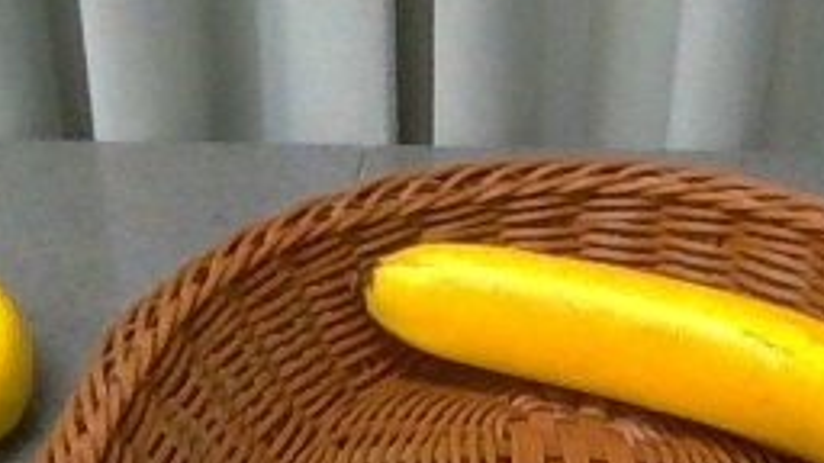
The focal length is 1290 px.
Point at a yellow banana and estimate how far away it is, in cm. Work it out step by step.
Position in the image: (745, 364)
Edges: (660, 409), (697, 286)
Apparent size = √((697 - 660)² + (409 - 286)²) = 128 px
True size ≈ 3.8 cm
Distance from the camera = focal length · true size / apparent size = 1290 · 3.8 / 128 = 38.3 cm
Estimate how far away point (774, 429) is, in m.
0.355
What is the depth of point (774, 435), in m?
0.357
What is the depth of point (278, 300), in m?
0.387
